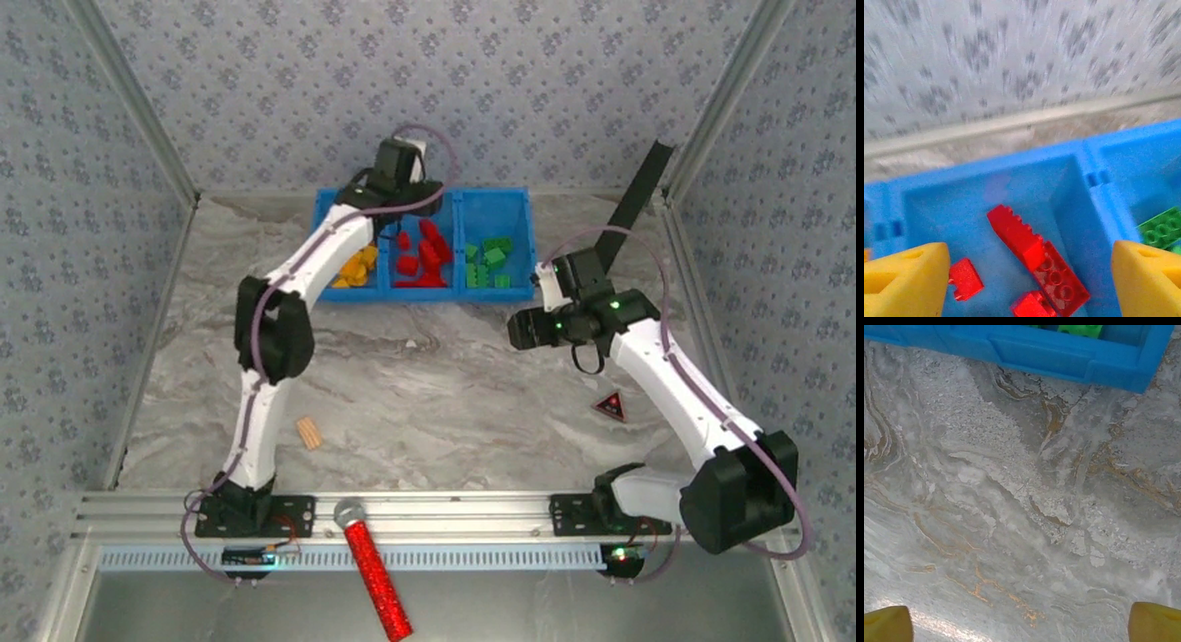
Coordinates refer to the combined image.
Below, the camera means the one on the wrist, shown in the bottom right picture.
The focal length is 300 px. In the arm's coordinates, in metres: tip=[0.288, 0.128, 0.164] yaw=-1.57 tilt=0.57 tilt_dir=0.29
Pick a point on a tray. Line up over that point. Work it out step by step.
Tray: at (1040, 351)
Going straight down, the gripper lands at: (1053, 568)
Offset right in the picture ≈ 0.000 m
Offset up in the picture ≈ 0.149 m
Picture right, in the arm's axes = (cos(yaw), sin(yaw)) = (cos(-1.57), sin(-1.57)) = (0.001, -1.000)
Picture up, in the arm's axes = (-sin(yaw), cos(yaw)) = (1.000, 0.001)
Move = offset right × picture right + offset up × picture up = 0.000 × (0.001, -1.000) + 0.149 × (1.000, 0.001) = (0.149, 0.000) m
Target = tip + move = (0.288, 0.128) + (0.149, 0.000) = (0.437, 0.128) m
Distance to move = √(0.149² + 0.000²) = 0.149 m
Lined up to begin with (within 0.02 m)? 0.149 ≥ 0.02, so no
